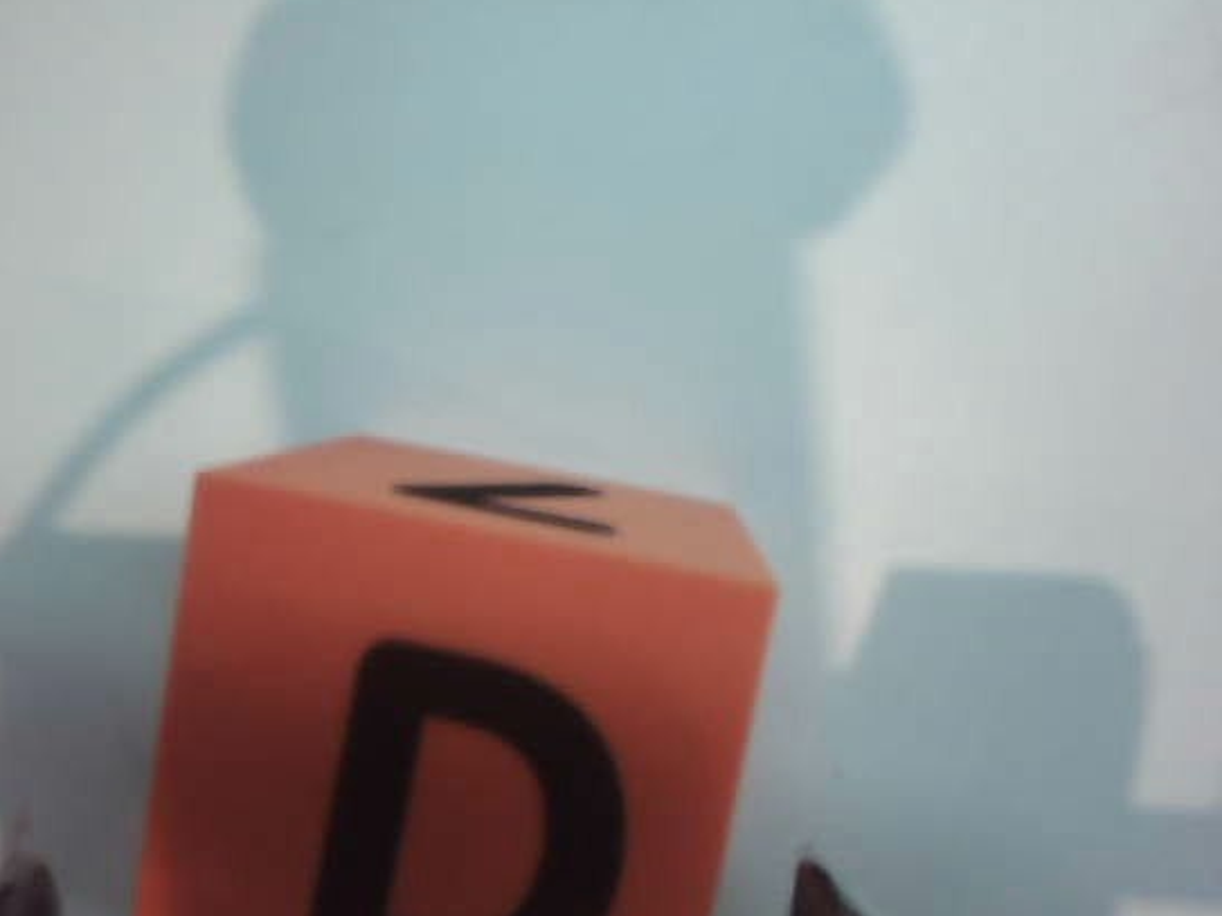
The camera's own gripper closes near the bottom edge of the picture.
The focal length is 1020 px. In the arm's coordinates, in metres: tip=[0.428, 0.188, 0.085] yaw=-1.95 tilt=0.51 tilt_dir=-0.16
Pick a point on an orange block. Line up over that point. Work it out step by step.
Orange block: pixel (464, 683)
Spot straight below the gripper: (419, 885)
Offset right in the image ≈ 0.006 m
Offset up in the image ≈ 0.021 m
Image right, in the arm's axes = (cos(yaw), sin(yaw)) = (cos(-1.95), sin(-1.95)) = (-0.370, -0.929)
Image up, in the arm's axes = (-sin(yaw), cos(yaw)) = (0.929, -0.370)
Move = offset right · image right + offset up · image up = 0.006 · (-0.370, -0.929) + 0.021 · (0.929, -0.370) = (0.017, -0.013) m
New position = tip + move = (0.428, 0.188) + (0.017, -0.013) = (0.445, 0.175) m
Length of the move = √(0.017² + (-0.013)²) = 0.021 m
Lined up already (within 0.02 m)? 0.021 ≥ 0.02, so no
